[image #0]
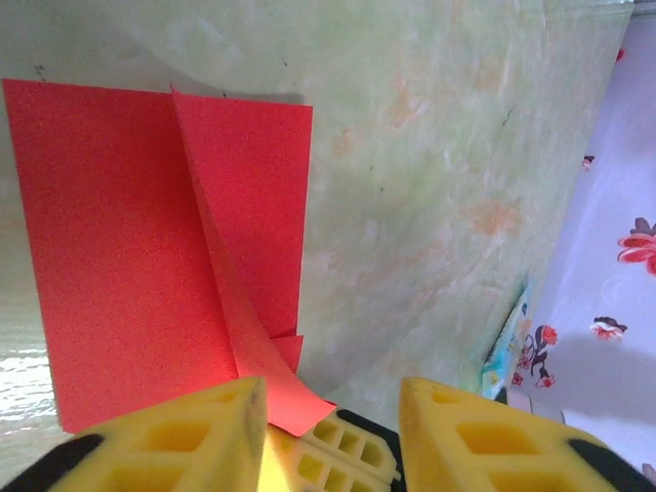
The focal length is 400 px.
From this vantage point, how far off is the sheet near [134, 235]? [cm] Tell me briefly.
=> Roughly 12.3 cm from the viewpoint.
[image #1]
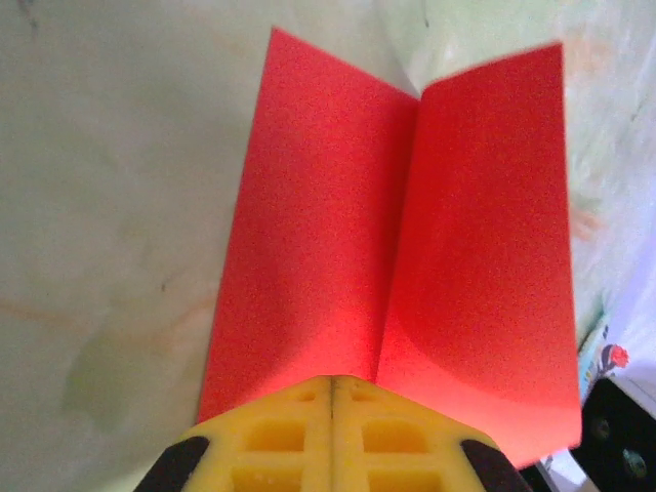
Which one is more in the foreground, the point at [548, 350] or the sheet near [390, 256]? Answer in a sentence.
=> That would be the point at [548, 350].
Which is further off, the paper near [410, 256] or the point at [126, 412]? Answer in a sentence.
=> The more distant is the paper near [410, 256].
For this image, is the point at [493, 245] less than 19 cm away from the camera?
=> yes
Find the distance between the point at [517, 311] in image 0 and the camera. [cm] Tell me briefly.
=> Approximately 49.4 cm.
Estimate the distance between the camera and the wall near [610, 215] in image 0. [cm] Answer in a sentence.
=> It's roughly 62.9 cm from the lens.
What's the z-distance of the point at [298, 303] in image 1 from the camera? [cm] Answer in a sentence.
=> I'd say 9.3 cm.
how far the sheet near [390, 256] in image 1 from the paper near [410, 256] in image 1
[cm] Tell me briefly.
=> Best guess: 0.7 cm.
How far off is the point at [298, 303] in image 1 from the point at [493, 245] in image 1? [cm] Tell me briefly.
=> Approximately 4.4 cm.
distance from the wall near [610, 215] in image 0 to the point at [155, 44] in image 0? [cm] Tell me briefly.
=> Somewhere around 71.4 cm.
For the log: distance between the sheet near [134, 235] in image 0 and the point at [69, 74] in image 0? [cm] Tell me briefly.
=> Somewhere around 4.6 cm.
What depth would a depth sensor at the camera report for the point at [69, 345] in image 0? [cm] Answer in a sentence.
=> The depth is 11.7 cm.
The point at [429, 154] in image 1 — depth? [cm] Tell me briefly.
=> Looks like 9.7 cm.
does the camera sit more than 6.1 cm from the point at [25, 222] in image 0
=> yes
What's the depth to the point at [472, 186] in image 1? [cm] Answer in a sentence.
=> The point at [472, 186] in image 1 sits about 8.6 cm away.
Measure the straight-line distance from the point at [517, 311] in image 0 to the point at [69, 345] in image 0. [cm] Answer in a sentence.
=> They're about 49.1 cm apart.
